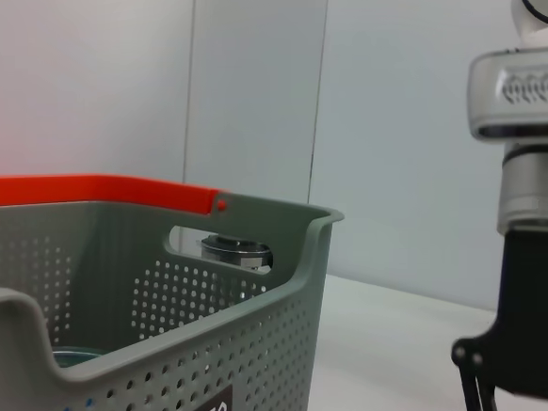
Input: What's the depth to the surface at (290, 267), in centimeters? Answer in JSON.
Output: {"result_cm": 45.0}
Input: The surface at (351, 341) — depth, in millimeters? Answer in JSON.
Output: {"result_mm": 704}
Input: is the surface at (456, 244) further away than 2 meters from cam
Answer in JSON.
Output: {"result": false}
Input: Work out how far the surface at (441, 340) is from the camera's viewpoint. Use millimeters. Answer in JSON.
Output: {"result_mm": 737}
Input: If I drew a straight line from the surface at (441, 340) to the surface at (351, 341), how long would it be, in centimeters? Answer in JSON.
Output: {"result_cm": 12.3}
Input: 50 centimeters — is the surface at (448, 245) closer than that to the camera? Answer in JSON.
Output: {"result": false}
